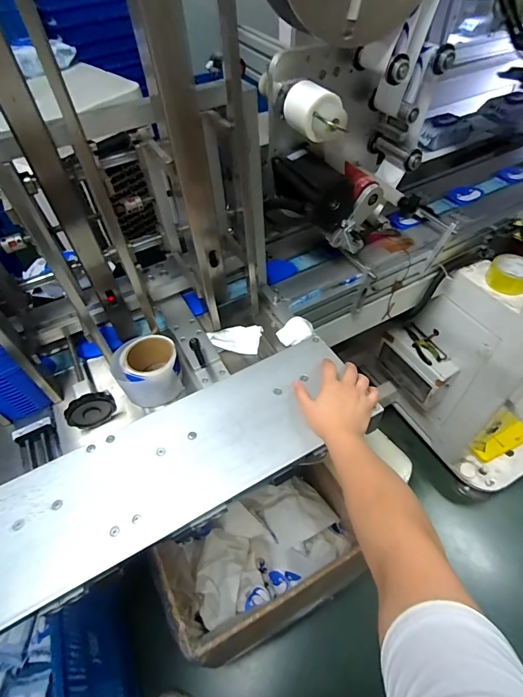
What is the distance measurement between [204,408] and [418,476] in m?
1.192

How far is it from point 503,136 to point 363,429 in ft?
4.137

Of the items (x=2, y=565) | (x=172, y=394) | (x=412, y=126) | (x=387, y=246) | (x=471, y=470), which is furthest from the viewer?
(x=471, y=470)

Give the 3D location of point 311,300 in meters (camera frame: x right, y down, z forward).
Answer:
(0.106, -0.102, 0.807)

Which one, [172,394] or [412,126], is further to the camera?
[412,126]

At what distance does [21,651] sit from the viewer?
1.084 m

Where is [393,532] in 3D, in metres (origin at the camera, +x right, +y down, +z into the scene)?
(0.116, 0.162, 0.338)

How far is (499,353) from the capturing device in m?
0.974

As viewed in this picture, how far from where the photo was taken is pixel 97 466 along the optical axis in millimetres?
553

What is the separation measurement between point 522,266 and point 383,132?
458 millimetres

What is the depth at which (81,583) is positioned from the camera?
0.460m

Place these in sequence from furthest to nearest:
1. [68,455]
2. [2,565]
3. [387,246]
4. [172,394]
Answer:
1. [387,246]
2. [172,394]
3. [68,455]
4. [2,565]

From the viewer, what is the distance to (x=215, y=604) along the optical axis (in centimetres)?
104.9

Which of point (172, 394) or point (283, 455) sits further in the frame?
point (172, 394)

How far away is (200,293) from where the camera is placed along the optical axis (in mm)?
680

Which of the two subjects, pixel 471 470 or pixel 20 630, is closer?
pixel 20 630

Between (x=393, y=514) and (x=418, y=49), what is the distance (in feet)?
2.322

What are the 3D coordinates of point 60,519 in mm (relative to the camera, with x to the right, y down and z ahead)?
(-268, 228, 510)

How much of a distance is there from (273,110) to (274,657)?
55.74 inches

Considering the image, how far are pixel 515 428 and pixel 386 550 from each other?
131.3cm

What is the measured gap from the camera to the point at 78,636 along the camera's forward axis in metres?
0.966

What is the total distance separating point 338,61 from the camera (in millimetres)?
672

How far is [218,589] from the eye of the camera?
1059 millimetres
